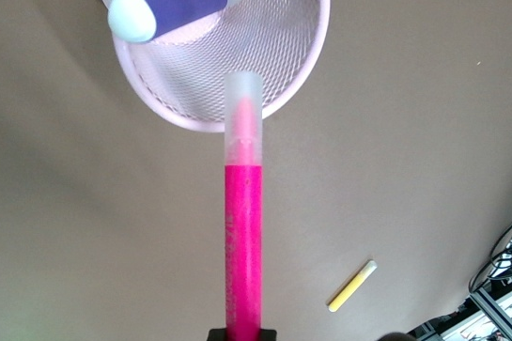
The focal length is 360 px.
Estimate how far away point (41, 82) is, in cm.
21.4
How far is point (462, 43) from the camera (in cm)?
34.9
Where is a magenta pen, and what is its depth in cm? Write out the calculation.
Pixel: (241, 85)
Edges: (225, 232), (260, 232)
Apparent span = 260 − 225 = 35 px
Physical span ≈ 1.4 cm
Depth = focal length × physical span / apparent span = 360 × 1.4 / 35 = 14.4 cm
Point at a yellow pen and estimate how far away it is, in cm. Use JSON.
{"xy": [342, 297], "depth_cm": 66.0}
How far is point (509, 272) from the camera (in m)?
1.191
